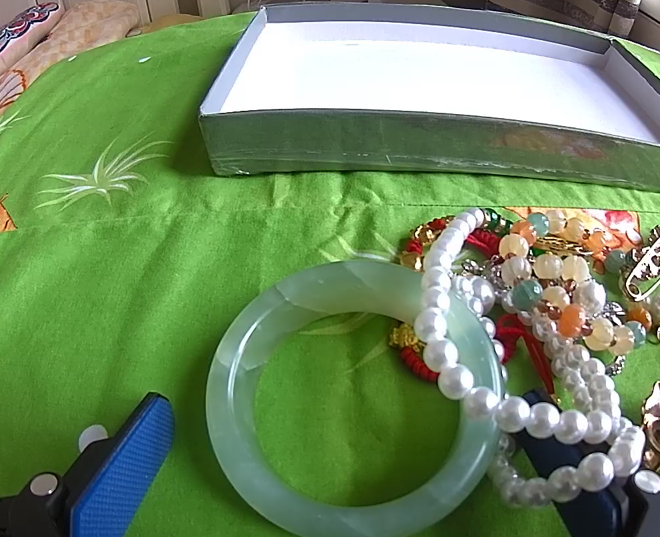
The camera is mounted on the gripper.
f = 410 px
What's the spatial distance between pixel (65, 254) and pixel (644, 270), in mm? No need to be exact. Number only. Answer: 242
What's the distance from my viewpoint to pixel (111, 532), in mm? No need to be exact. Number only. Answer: 66
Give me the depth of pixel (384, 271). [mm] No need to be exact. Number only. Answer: 114
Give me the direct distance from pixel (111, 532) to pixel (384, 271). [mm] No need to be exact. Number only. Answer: 97
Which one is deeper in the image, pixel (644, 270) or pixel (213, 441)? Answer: pixel (644, 270)
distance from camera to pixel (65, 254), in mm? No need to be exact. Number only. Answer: 156
